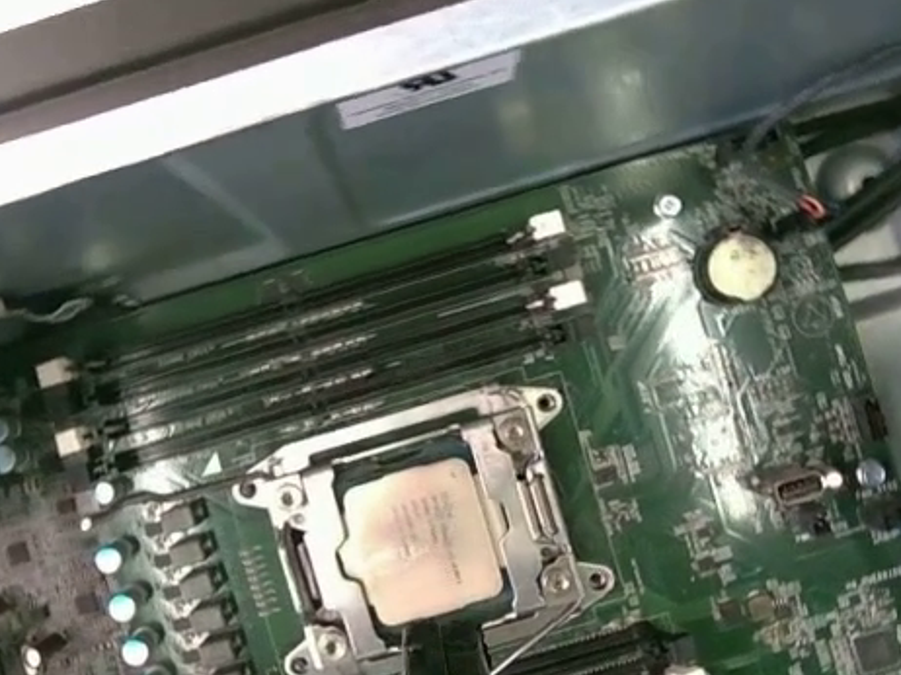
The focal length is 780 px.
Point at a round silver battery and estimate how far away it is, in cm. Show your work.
Position in the image: (736, 266)
Opposite edges: (703, 267), (779, 267)
Size in the image = 779 - 703 = 76 px
Real size ≈ 2.2 cm
Distance = focal length · real size / size in the image = 780 · 2.2 / 76 = 22.6 cm
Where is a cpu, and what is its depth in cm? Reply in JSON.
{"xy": [418, 543], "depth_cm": 22.6}
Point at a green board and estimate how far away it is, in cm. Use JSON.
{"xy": [691, 439], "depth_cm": 23.3}
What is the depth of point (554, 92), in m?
0.148
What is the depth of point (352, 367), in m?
0.234
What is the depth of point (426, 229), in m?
0.233
